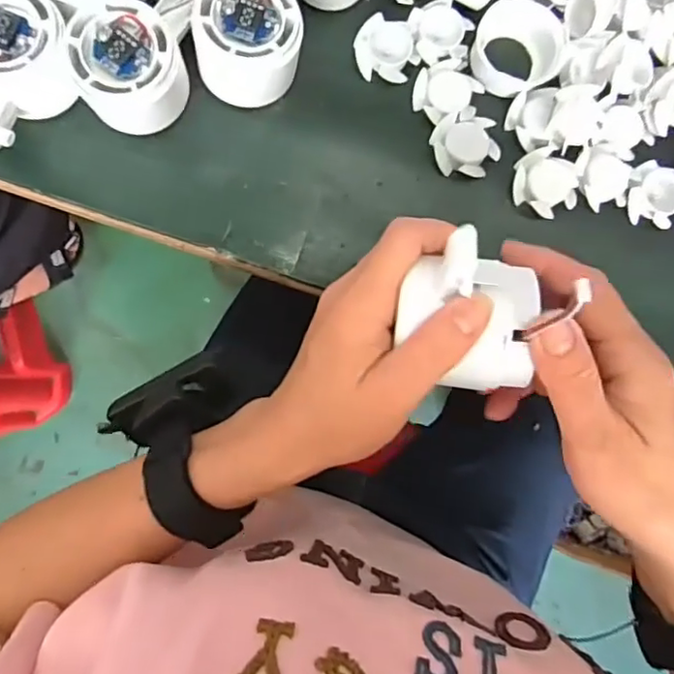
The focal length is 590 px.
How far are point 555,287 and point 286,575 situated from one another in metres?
0.168

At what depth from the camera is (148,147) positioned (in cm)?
34.2

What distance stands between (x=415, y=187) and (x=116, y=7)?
0.632 feet

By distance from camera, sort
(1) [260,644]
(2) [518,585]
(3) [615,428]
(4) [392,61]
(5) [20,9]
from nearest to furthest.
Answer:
(1) [260,644] → (3) [615,428] → (5) [20,9] → (4) [392,61] → (2) [518,585]

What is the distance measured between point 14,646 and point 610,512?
0.253 metres

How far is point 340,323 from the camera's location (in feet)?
0.844

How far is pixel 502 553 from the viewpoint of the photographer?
0.533 m

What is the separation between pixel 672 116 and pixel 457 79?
135 mm

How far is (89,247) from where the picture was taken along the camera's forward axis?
1004mm

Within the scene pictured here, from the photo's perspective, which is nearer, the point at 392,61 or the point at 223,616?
the point at 223,616

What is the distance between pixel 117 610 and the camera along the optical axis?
0.805ft

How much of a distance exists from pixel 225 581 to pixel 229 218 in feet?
0.658

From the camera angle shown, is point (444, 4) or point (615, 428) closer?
point (615, 428)

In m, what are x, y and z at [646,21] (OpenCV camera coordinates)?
(0.187, -0.192, 0.349)

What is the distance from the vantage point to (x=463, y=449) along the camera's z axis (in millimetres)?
527

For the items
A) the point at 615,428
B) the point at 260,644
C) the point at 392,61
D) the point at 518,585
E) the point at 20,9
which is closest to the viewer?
the point at 260,644

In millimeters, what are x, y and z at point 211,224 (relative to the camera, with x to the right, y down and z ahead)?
(-75, -69, 348)

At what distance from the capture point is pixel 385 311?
0.256m

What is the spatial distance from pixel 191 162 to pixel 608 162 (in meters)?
0.254

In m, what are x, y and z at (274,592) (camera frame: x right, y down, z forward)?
(-0.024, 0.096, 0.235)

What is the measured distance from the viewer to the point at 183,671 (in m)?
0.203

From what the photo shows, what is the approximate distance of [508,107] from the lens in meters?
0.363

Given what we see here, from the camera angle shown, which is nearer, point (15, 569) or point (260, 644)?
point (260, 644)
